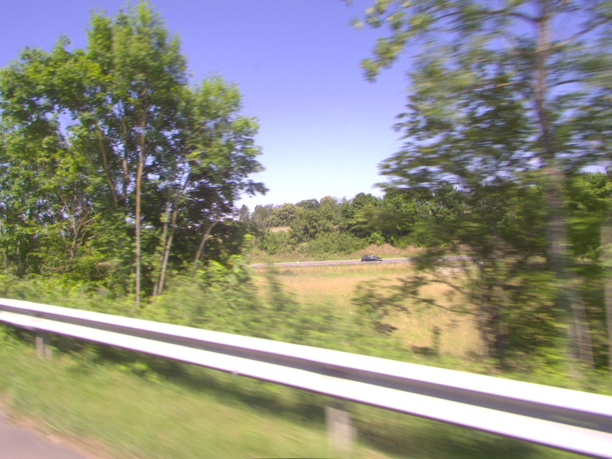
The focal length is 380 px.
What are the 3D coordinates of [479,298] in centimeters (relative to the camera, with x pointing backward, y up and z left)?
(-914, -160, -414)

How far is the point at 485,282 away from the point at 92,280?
16.2 metres

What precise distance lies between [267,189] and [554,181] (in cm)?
1129

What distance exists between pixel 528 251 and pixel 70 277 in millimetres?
17545

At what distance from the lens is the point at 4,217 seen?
20.9m

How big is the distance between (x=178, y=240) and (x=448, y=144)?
1036 cm

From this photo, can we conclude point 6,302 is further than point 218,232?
No

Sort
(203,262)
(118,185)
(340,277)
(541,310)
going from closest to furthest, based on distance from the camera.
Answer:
(541,310), (203,262), (118,185), (340,277)

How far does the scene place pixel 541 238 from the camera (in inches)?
355

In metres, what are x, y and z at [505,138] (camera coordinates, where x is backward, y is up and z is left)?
(-7.79, 1.77, -4.03)

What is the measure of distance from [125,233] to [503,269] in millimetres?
11076

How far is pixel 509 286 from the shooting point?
9701 millimetres

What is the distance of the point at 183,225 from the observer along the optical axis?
14681 millimetres

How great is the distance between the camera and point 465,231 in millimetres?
9445

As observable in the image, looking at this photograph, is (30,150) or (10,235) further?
(10,235)

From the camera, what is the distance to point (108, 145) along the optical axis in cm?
1296

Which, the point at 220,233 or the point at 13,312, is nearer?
the point at 13,312

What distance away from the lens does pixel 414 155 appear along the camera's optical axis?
897cm

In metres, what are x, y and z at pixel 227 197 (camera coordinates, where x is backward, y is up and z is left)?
(-14.12, 1.16, 2.98)

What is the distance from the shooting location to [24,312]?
4.63 metres

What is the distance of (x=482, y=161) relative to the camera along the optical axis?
8335mm

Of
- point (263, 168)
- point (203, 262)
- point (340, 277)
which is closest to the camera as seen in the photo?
point (203, 262)

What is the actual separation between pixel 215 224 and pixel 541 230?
10.6 meters
